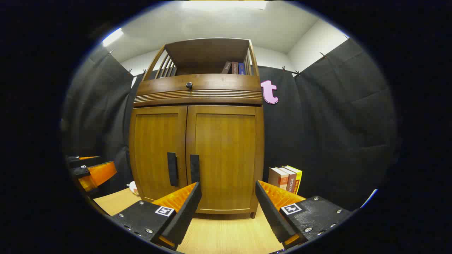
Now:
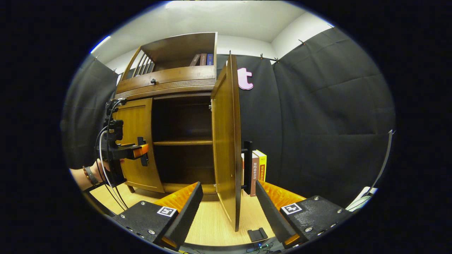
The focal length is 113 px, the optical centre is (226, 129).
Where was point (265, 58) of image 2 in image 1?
[286, 71]
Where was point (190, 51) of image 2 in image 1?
[219, 58]
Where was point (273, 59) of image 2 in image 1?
[294, 72]
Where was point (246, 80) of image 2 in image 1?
[271, 94]
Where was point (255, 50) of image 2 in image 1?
[275, 62]
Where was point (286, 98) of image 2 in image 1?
[310, 113]
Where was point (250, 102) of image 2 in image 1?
[275, 116]
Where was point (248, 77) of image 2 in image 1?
[273, 90]
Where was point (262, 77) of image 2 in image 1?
[286, 91]
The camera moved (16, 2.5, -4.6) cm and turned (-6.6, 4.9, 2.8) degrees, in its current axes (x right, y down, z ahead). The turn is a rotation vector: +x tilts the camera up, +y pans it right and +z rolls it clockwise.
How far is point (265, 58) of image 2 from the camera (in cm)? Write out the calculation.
Match in image 1: (286, 71)
Lens distortion: too large to triangulate
Estimated depth ≈ 121.6 cm
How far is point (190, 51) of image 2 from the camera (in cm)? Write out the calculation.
Match in image 1: (219, 58)
Lens distortion: too large to triangulate
Estimated depth ≈ 73.8 cm
